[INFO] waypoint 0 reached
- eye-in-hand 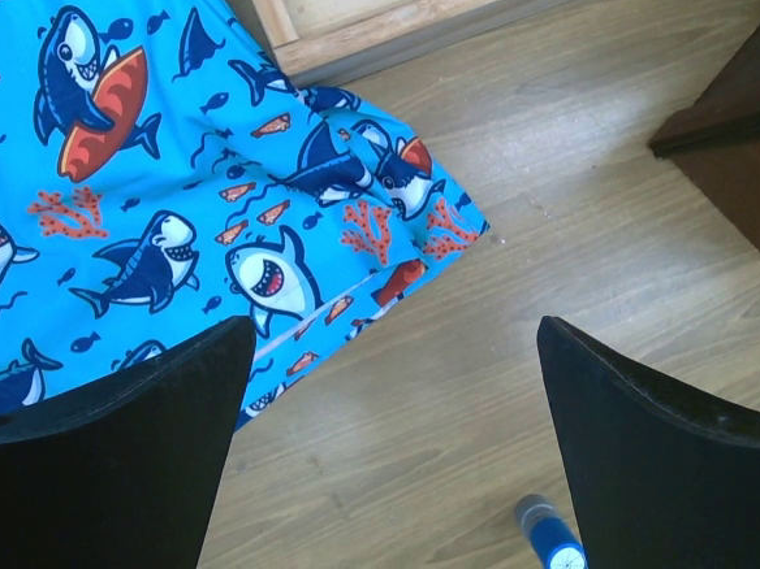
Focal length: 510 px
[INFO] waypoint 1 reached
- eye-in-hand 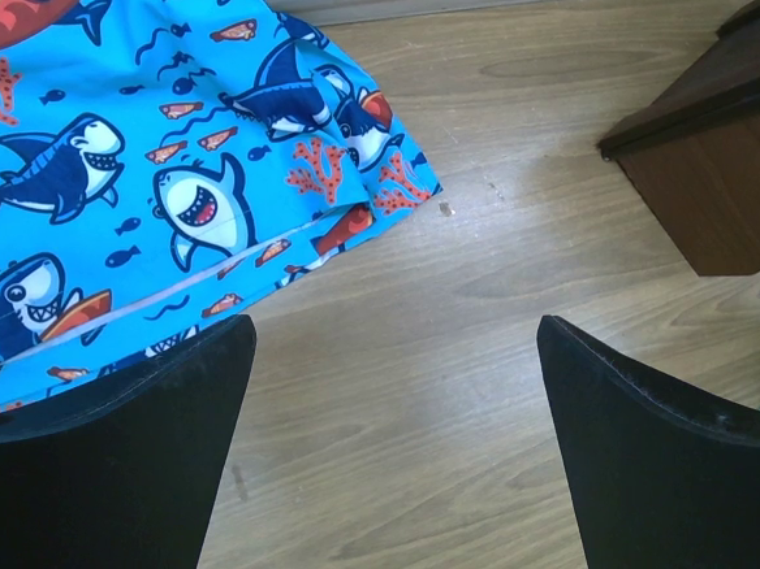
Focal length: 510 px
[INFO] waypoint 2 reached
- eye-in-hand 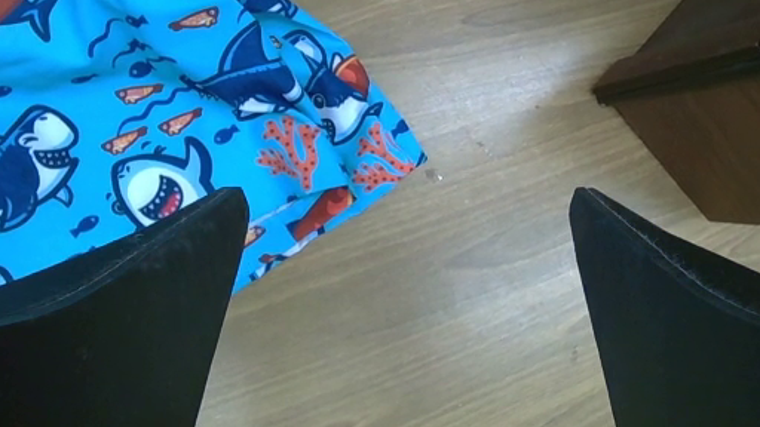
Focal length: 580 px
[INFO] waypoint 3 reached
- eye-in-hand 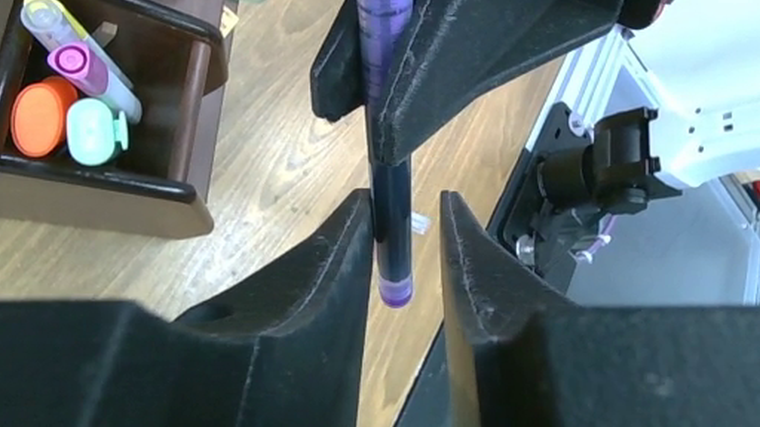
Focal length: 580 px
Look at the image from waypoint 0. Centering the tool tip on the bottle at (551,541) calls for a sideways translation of 3.5 in right.
